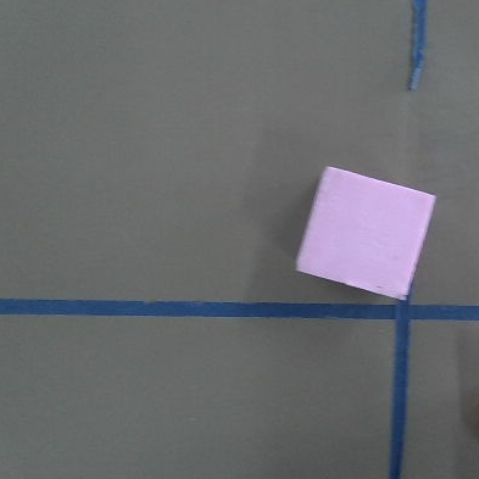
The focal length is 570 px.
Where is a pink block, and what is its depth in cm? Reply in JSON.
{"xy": [365, 234], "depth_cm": 30.9}
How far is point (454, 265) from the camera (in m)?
0.372
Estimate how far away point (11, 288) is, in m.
0.358
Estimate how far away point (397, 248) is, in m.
0.310
